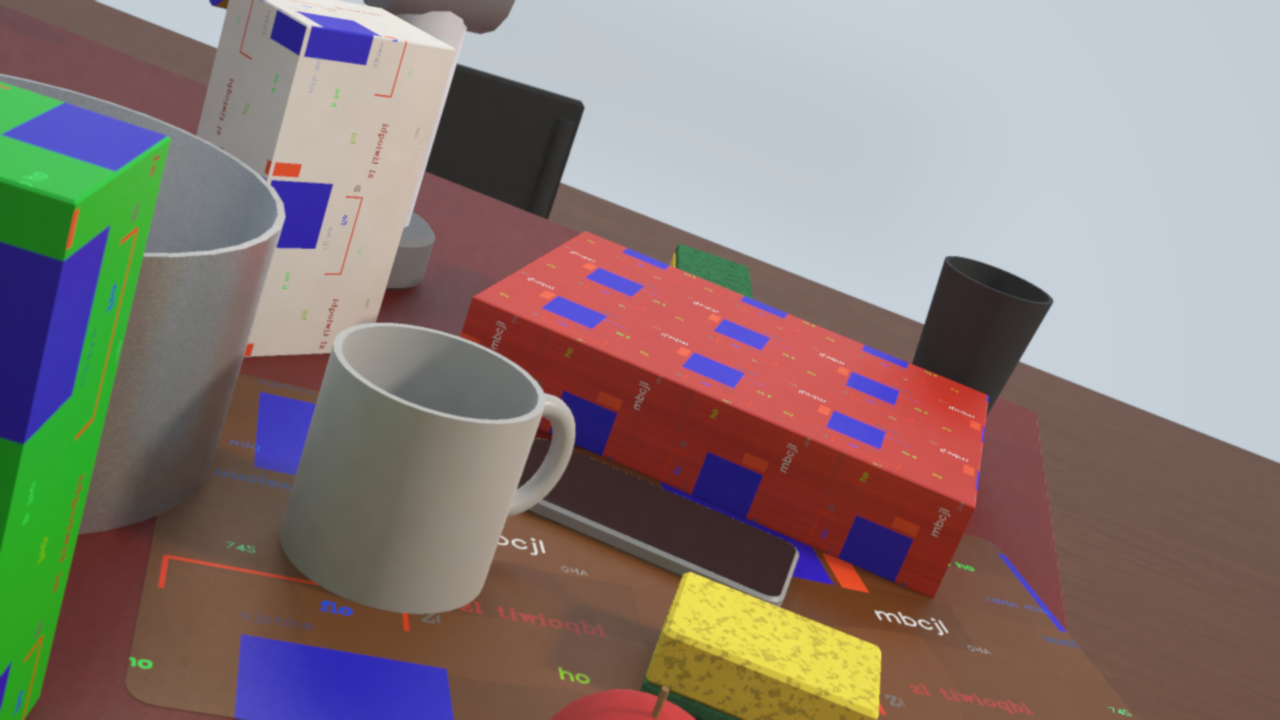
Compute the norm of the vector from the cup seen at (x=979, y=325) to point (x=898, y=404). Answer in a sentence.
=> It comes to 0.120 m.
Compute the norm of the vector from the mug seen at (x=414, y=469) to the phone seen at (x=663, y=527). Answer in a sentence.
=> It comes to 0.184 m.
Compute the norm of the vector from the box seen at (x=325, y=151) to point (x=417, y=78). Answer in a sentence.
=> It comes to 0.060 m.
Compute the norm of the vector from point (x=282, y=271) to point (x=544, y=346). Answer in a sentence.
=> It comes to 0.138 m.
Compute the norm of the vector from point (x=157, y=213) to point (x=1131, y=527). Answer in a sentence.
=> It comes to 3.642 m.
